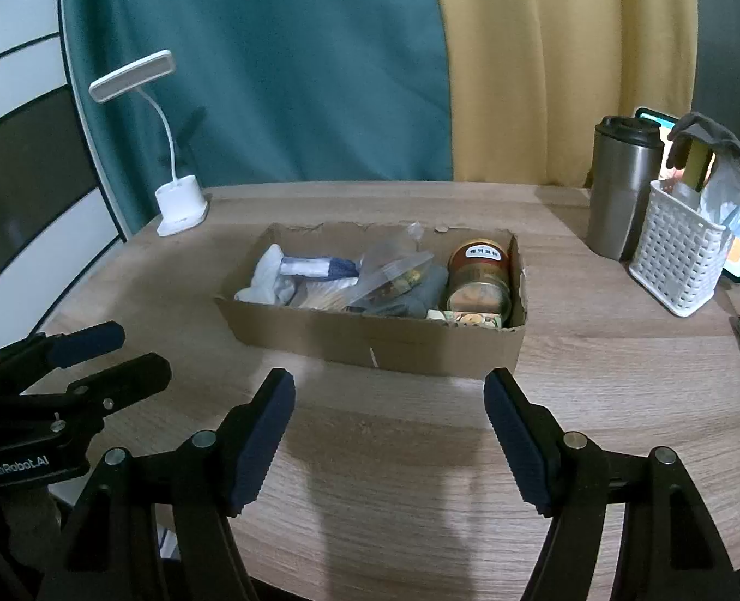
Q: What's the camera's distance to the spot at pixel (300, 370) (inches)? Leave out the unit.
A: 11.4
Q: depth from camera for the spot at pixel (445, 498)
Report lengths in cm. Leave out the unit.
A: 19.1
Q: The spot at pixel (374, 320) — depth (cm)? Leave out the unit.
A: 22.8
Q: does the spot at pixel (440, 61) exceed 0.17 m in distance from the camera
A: Yes.
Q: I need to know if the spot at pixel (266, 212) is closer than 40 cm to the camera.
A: No.
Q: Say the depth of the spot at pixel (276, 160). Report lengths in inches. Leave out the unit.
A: 23.7
